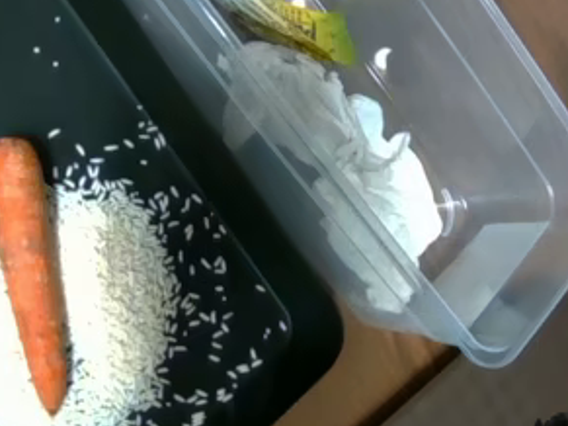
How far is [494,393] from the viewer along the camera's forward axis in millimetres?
428

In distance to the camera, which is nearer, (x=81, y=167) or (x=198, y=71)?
(x=198, y=71)

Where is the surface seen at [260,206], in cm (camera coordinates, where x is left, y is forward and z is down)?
(1.3, 32.4, -0.3)

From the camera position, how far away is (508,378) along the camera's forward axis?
0.434m

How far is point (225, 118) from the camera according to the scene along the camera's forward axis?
299 millimetres

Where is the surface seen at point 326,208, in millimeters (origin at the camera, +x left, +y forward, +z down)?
(-20, 307, -2)

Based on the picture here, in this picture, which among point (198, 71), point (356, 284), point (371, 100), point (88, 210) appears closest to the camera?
point (198, 71)

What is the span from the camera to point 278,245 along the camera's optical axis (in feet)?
1.108

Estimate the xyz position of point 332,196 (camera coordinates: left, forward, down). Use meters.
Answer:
(-0.021, 0.293, -0.007)

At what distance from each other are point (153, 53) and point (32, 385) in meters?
0.173

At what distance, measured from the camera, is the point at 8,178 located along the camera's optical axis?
0.277 m

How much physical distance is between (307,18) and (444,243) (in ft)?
0.536

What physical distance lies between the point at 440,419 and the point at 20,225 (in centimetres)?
28.0

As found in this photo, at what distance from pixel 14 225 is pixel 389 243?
0.170m

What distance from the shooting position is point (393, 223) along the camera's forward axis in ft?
1.255

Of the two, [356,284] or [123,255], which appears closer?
[123,255]

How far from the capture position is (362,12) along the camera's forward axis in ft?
1.238

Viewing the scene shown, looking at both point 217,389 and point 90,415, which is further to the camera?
point 217,389

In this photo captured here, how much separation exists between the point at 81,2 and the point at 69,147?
0.075 metres

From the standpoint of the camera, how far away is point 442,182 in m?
0.422

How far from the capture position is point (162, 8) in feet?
0.911

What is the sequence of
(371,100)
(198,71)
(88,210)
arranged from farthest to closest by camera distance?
(371,100) > (88,210) > (198,71)

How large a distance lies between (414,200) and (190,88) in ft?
0.509
